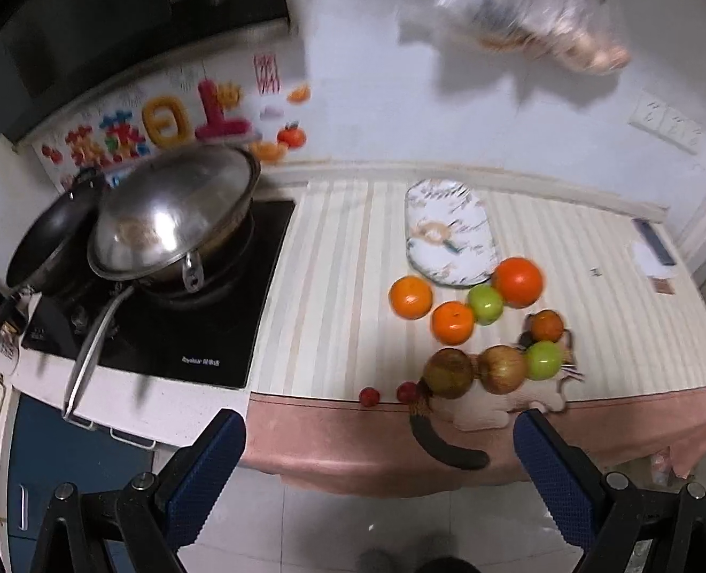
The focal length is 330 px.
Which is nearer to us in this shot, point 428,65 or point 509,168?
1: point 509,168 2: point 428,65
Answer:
2: point 428,65
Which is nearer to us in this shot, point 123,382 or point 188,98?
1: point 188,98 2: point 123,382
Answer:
2: point 123,382
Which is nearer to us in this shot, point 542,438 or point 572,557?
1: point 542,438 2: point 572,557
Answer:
1: point 542,438
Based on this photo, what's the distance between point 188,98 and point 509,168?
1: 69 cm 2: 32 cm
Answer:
1: 69 cm
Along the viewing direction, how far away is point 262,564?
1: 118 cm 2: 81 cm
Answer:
2: 81 cm
